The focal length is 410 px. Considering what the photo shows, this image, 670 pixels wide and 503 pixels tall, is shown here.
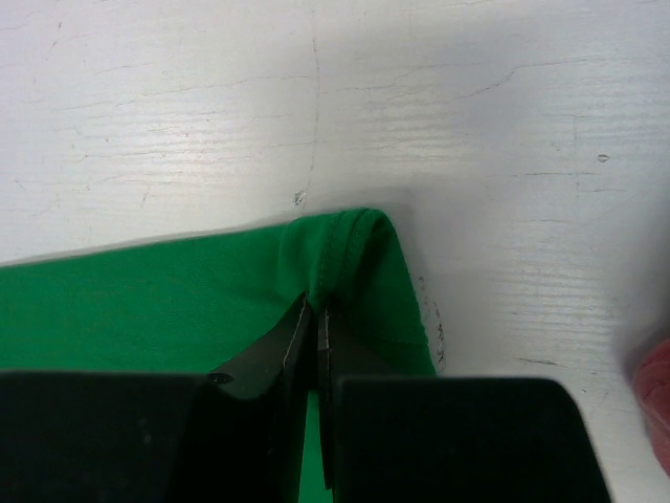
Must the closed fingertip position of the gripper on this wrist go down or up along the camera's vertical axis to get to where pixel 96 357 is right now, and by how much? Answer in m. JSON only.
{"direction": "down", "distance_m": 0.030}

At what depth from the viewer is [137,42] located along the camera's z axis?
0.14 meters

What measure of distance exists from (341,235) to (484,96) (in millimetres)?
58

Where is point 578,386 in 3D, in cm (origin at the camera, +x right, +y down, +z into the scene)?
(7.9, 4.2, 13.2)

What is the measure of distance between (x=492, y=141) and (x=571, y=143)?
0.02 metres

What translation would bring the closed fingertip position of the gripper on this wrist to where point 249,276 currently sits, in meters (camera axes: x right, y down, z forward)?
(-0.026, -0.010, 0.003)

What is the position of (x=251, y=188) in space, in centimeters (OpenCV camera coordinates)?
(-3.0, -2.5, 14.6)

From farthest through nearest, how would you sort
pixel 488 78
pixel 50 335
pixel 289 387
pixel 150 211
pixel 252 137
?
pixel 50 335
pixel 150 211
pixel 252 137
pixel 488 78
pixel 289 387

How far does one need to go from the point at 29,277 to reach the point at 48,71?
9.3cm

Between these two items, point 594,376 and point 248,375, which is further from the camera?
point 594,376

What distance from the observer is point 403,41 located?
117mm

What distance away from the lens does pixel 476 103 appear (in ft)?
0.38

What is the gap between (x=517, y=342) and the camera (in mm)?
134

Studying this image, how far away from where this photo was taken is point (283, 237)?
0.468 ft

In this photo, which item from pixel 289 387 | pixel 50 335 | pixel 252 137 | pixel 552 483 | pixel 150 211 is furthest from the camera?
pixel 50 335

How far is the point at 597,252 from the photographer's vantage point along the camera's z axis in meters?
0.12

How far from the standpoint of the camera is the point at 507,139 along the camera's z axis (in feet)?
0.38

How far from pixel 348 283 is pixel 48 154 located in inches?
5.50

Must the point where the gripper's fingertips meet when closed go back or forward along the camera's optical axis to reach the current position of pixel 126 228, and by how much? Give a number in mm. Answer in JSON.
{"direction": "forward", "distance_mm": 20}

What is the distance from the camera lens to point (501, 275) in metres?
0.13

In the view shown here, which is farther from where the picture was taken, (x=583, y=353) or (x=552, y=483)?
(x=583, y=353)

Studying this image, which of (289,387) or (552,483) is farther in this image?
(289,387)

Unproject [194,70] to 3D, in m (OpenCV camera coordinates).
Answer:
(-0.048, -0.064, 0.140)

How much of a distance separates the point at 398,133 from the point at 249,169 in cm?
5.3

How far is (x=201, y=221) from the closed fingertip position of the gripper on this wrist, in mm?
55

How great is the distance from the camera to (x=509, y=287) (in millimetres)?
129
